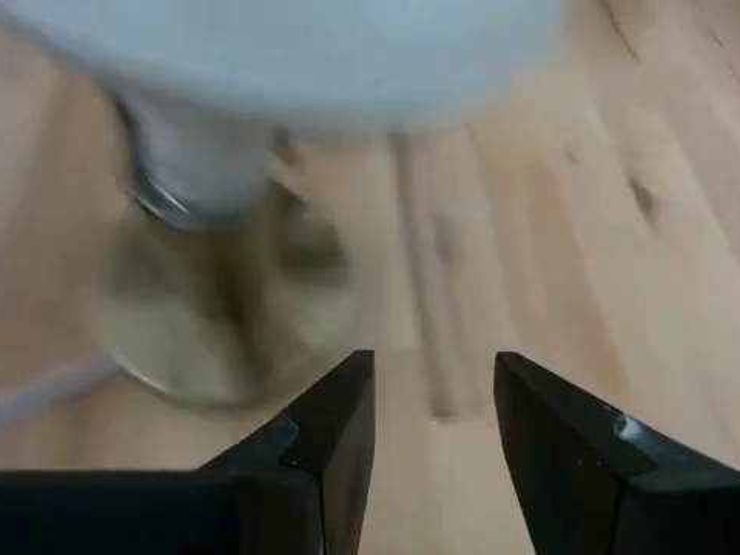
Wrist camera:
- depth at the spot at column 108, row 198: 22.1cm
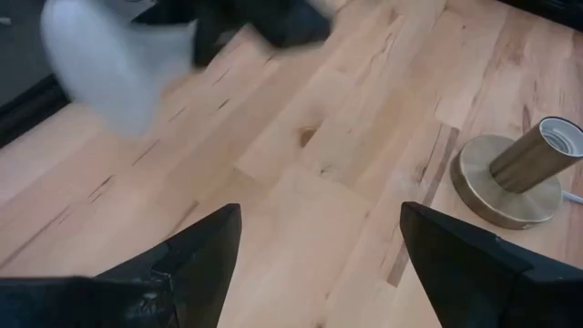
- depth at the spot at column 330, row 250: 25.0cm
